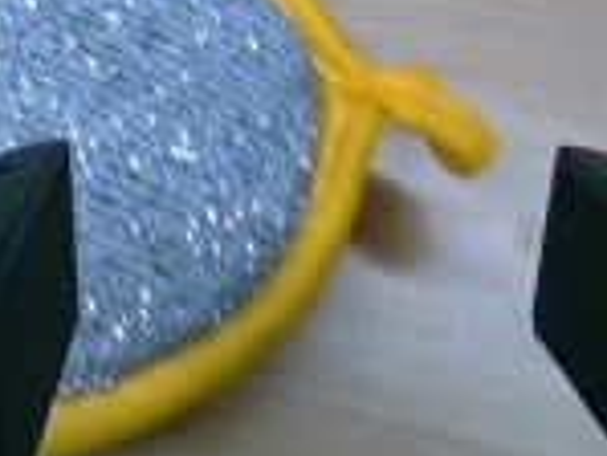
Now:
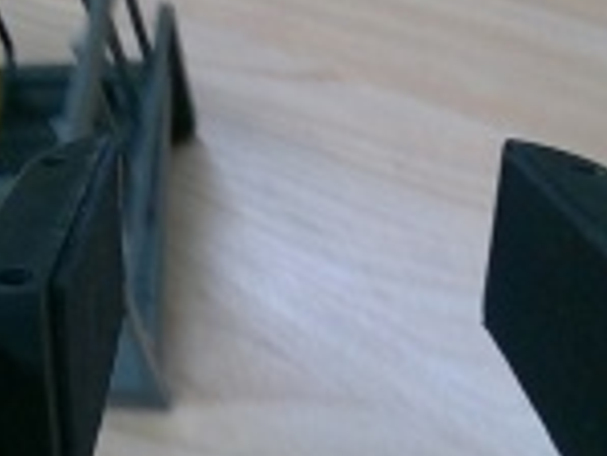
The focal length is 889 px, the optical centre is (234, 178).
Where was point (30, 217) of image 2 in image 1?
on the gripper
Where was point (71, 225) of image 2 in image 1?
on the gripper
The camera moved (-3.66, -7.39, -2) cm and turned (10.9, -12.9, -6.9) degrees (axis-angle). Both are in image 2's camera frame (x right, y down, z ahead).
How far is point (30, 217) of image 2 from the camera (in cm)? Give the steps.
In image 1: it moves with the camera, so can't triangulate
Estimated depth ≈ 8.6 cm
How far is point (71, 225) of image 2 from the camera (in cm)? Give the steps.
In image 1: it moves with the camera, so can't triangulate
Estimated depth ≈ 8.5 cm
